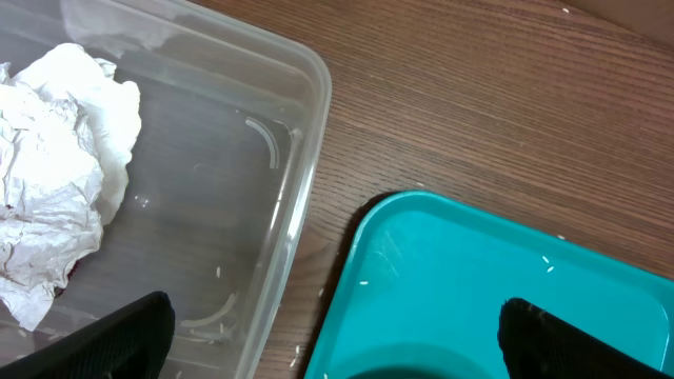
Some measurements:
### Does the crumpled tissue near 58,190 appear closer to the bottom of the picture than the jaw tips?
No.

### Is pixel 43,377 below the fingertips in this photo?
Yes.

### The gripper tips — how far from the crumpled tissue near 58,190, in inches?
About 6.6 in.

